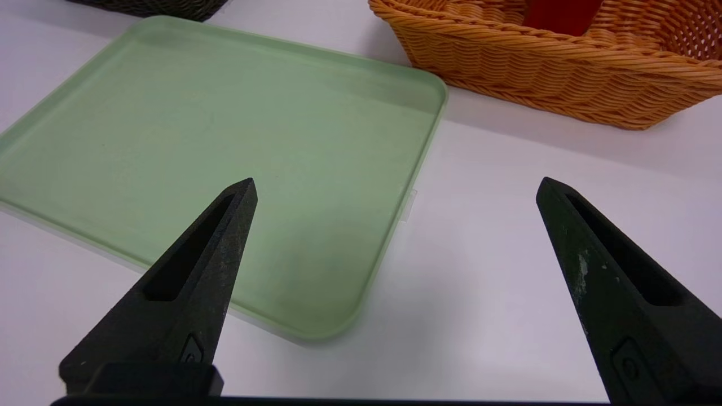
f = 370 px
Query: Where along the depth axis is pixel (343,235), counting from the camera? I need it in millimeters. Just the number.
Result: 278
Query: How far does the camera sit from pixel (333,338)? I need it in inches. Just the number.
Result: 9.5
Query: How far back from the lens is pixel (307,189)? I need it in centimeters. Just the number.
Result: 30.3
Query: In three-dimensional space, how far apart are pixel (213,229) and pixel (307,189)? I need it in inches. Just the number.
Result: 8.2
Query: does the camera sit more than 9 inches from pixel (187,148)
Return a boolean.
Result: True
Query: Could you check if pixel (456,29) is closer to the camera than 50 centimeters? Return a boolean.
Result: True
